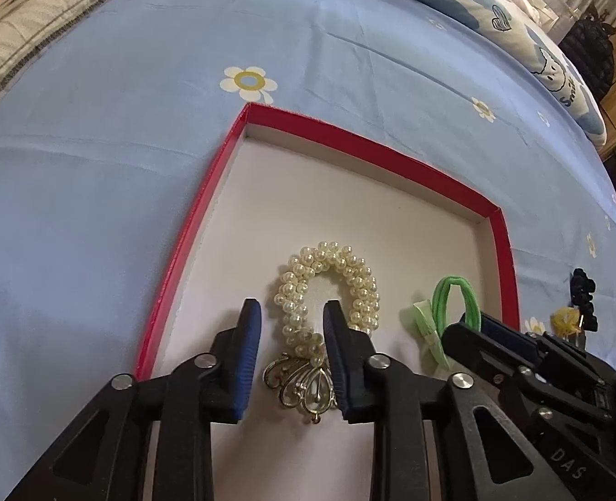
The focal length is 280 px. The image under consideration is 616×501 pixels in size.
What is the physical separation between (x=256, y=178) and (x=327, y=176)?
0.153ft

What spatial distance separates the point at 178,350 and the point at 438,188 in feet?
0.65

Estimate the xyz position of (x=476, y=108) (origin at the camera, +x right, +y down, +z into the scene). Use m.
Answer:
(0.230, -0.186, 0.294)

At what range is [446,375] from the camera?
149 millimetres

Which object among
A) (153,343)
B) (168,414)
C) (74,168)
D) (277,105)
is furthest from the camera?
(277,105)

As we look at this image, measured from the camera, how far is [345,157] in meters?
0.18

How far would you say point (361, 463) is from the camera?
0.384ft

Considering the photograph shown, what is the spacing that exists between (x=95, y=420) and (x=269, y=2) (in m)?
0.43

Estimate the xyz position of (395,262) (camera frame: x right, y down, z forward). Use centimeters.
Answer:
(5.5, 0.8, 17.0)

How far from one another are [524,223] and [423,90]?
18.7 cm

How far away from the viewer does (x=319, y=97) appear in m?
0.21

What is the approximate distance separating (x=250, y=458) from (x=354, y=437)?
54mm

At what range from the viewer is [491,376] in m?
0.10

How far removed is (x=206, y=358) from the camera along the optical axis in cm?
7.8

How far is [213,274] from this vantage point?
135 millimetres

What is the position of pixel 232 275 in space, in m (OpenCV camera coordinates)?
(-0.038, 0.013, 0.138)

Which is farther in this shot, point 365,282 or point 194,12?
point 194,12

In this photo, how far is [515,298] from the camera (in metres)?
0.16

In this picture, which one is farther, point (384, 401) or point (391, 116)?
point (391, 116)

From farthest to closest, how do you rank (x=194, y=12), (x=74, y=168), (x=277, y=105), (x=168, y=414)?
(x=194, y=12) > (x=277, y=105) > (x=74, y=168) > (x=168, y=414)

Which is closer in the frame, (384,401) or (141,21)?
(384,401)

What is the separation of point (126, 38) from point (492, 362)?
0.39 meters

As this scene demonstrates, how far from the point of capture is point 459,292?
17.9cm
